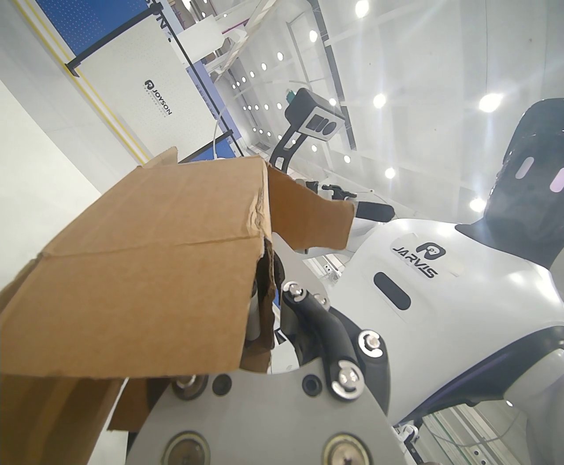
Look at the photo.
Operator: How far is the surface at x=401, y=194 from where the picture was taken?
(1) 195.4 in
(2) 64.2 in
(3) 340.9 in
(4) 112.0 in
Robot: 1
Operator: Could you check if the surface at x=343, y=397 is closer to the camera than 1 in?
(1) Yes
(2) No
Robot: 2
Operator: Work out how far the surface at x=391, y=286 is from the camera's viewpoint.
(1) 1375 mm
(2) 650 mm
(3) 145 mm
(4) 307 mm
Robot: 4
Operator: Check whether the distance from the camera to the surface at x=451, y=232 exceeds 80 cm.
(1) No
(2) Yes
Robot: 1
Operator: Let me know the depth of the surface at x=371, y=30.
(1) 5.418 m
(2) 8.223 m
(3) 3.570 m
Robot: 3
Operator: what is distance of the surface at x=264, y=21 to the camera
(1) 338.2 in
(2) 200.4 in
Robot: 2
